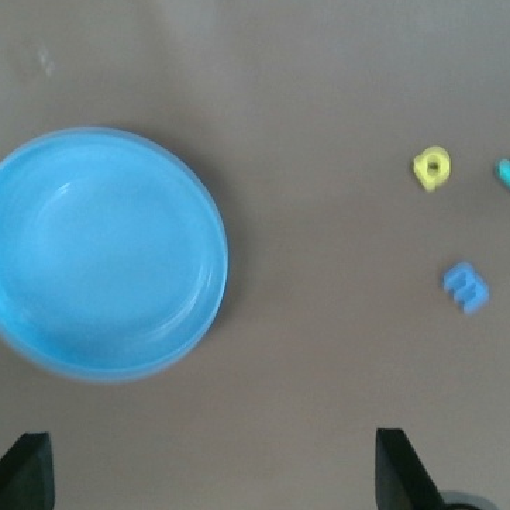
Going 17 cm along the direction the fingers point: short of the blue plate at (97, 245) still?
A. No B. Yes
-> B
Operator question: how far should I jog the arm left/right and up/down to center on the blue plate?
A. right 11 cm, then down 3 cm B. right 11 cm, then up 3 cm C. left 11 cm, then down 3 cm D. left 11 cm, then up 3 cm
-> D
